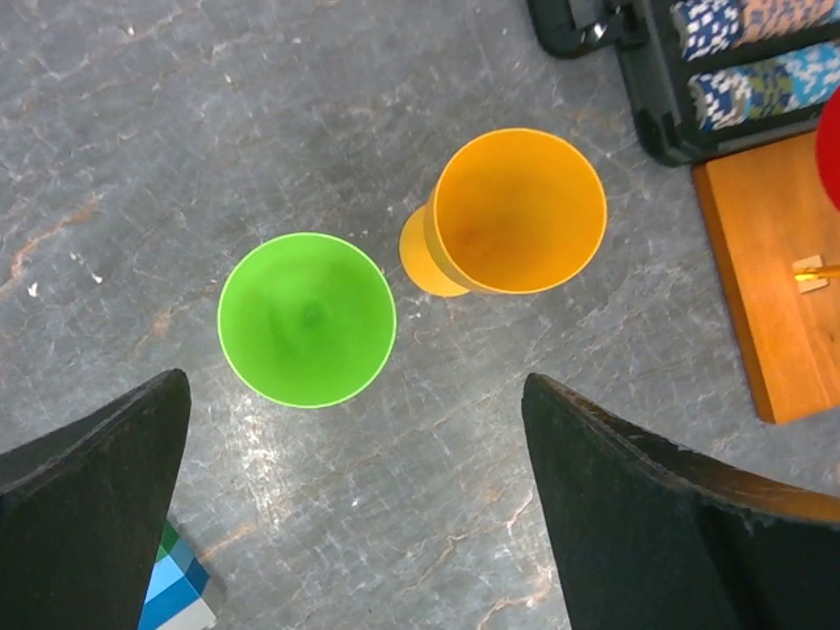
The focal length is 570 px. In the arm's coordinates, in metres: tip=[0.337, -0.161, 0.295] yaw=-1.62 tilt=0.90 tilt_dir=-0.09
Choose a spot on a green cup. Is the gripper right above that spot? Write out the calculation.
Green cup: at (305, 305)
Going straight down, the gripper lands at: (346, 357)
Error right in the image ≈ -0.026 m
Error up in the image ≈ 0.032 m
Image right, in the arm's axes = (cos(yaw), sin(yaw)) = (cos(-1.62), sin(-1.62)) = (-0.049, -0.999)
Image up, in the arm's axes = (-sin(yaw), cos(yaw)) = (0.999, -0.049)
Move = error right · image right + error up · image up = -0.026 · (-0.049, -0.999) + 0.032 · (0.999, -0.049) = (0.033, 0.024) m
New position = tip + move = (0.337, -0.161) + (0.033, 0.024) = (0.370, -0.137) m
Distance to move = √(0.033² + 0.024²) = 0.041 m
Lined up (within 0.02 m)? 0.041 ≥ 0.02, so no
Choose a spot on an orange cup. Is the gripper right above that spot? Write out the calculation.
Orange cup: at (505, 230)
Going straight down, the gripper lands at: (346, 357)
Error right in the image ≈ 0.102 m
Error up in the image ≈ 0.077 m
Image right, in the arm's axes = (cos(yaw), sin(yaw)) = (cos(-1.62), sin(-1.62)) = (-0.049, -0.999)
Image up, in the arm's axes = (-sin(yaw), cos(yaw)) = (0.999, -0.049)
Move = error right · image right + error up · image up = 0.102 · (-0.049, -0.999) + 0.077 · (0.999, -0.049) = (0.072, -0.106) m
New position = tip + move = (0.337, -0.161) + (0.072, -0.106) = (0.409, -0.267) m
Distance to move = √(0.072² + (-0.106)²) = 0.128 m
Lined up (within 0.02 m)? 0.128 ≥ 0.02, so no
